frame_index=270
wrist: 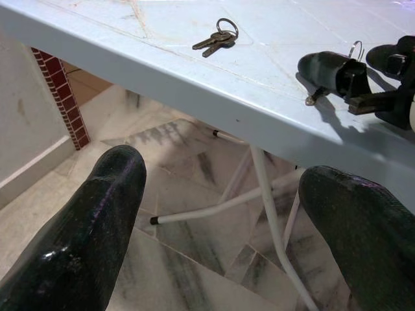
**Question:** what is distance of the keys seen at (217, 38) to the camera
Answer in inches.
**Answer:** About 10.8 inches

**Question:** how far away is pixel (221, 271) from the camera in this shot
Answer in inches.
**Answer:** About 32.6 inches

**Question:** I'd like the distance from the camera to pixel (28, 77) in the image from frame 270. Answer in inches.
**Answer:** About 30.8 inches

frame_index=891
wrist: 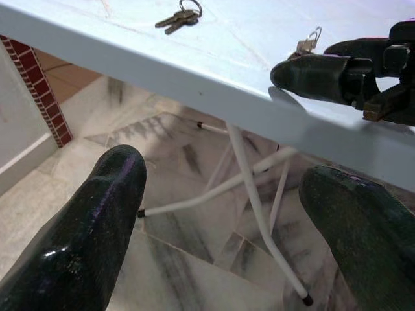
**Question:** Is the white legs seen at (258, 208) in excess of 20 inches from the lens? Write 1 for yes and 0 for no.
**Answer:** 1

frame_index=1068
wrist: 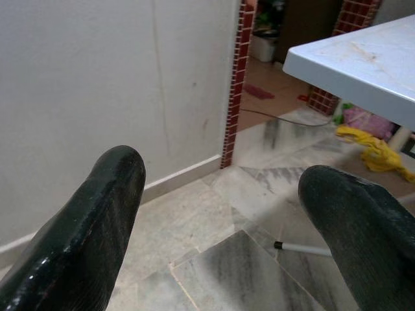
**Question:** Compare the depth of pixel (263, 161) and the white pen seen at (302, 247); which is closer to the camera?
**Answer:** The white pen seen at (302, 247)

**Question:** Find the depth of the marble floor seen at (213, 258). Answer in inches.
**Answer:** About 36.5 inches

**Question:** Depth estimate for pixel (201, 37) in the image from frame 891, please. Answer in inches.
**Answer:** About 10.3 inches

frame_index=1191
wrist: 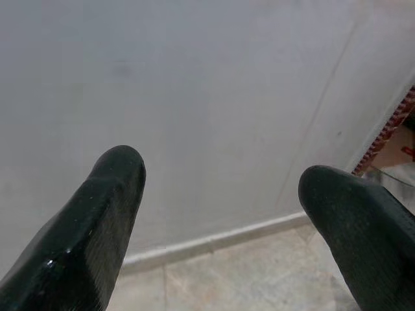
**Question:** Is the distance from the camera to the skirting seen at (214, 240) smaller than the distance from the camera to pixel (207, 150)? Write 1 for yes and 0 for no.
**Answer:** 0

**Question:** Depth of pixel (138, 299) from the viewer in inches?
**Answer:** About 31.2 inches

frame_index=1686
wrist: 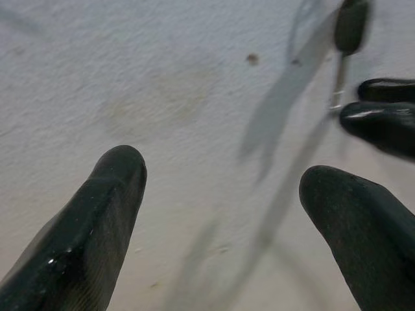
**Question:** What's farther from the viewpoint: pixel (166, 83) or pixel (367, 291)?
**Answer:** Pixel (166, 83)

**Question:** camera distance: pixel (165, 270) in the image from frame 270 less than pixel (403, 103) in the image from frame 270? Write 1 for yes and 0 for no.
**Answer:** 0

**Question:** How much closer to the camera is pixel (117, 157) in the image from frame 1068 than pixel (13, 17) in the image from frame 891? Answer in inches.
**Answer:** 7.1 inches

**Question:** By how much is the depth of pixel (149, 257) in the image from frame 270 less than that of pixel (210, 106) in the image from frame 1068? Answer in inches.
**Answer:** 7.8 inches

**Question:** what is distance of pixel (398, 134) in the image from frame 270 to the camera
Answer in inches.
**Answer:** About 8.2 inches

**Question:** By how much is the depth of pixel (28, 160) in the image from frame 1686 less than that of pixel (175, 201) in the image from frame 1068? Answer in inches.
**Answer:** 37.1 inches

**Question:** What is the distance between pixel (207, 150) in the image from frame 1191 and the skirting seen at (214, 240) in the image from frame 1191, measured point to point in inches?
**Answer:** About 16.4 inches

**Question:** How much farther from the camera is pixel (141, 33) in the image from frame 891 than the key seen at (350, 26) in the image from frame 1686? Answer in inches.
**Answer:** 3.0 inches

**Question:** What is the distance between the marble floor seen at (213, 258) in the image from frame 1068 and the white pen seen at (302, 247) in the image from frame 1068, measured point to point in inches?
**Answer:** About 12.6 inches

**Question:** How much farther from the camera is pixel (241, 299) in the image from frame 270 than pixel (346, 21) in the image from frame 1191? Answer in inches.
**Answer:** 10.9 inches

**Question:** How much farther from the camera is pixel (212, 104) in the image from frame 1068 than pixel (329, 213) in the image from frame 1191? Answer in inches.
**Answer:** 37.2 inches

